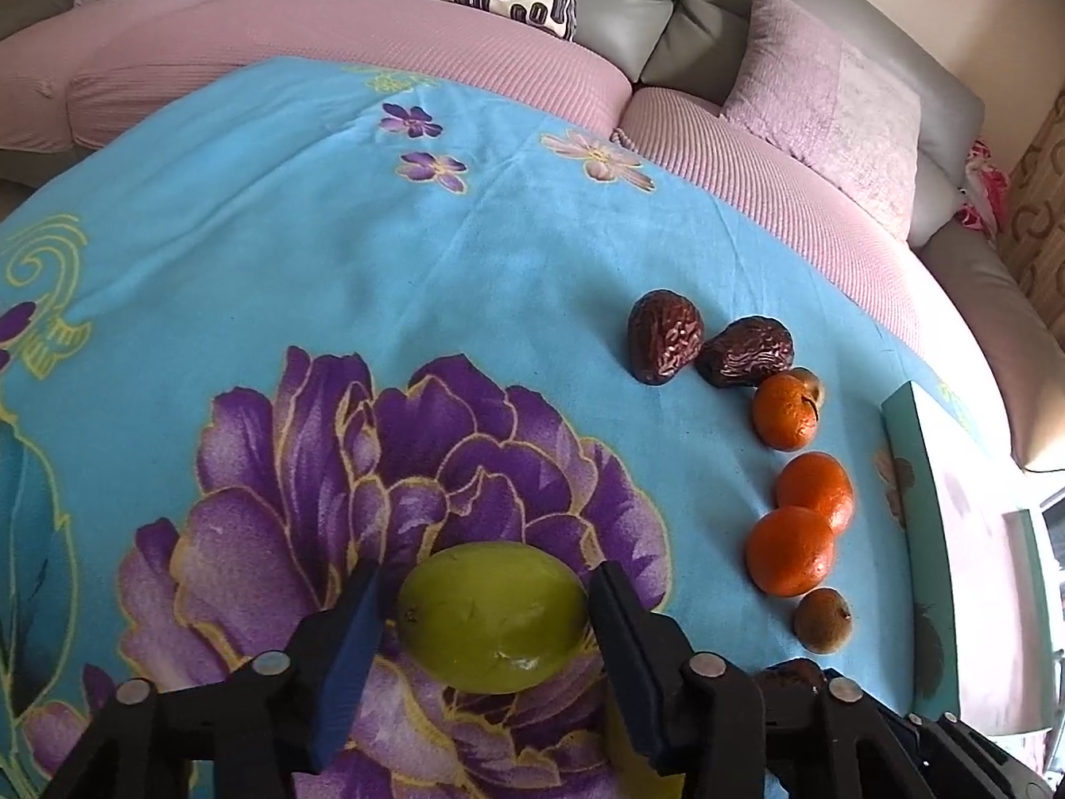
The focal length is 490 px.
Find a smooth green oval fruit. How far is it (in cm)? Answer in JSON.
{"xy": [490, 618], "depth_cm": 10.2}
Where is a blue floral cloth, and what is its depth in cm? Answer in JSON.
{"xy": [318, 320], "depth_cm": 16.3}
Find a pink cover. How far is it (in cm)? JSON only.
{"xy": [702, 149], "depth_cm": 42.2}
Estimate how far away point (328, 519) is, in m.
0.130
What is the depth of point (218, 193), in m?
0.182
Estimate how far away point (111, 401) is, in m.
0.122
